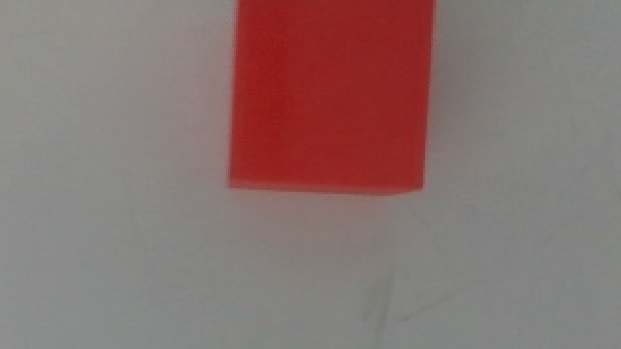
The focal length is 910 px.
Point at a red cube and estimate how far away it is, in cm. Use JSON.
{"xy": [333, 37], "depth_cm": 21.5}
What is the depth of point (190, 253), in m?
0.27
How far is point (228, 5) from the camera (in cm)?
26.8
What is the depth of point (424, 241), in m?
0.28
